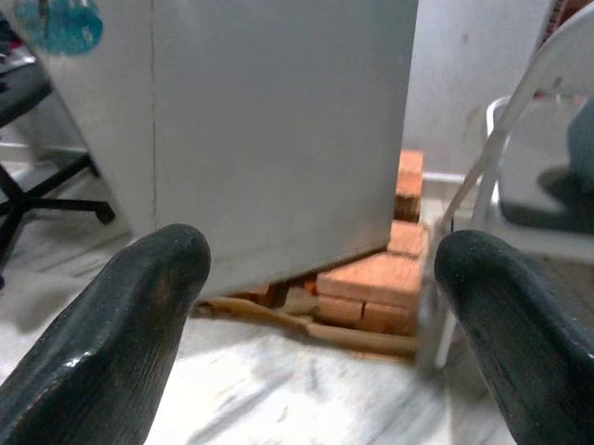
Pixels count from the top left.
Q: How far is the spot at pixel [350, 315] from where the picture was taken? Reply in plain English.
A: I'd say 815 millimetres.
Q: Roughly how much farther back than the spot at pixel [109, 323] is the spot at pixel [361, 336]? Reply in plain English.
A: Close to 769 millimetres.
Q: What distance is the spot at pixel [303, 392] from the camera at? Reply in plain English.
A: The camera is 800 millimetres from the spot at pixel [303, 392].
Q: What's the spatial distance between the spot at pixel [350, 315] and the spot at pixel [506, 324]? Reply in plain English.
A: Close to 767 millimetres.
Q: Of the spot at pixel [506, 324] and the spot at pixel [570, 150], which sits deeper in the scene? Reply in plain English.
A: The spot at pixel [570, 150] is the more distant one.
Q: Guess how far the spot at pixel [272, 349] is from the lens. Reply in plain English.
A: 871 millimetres.
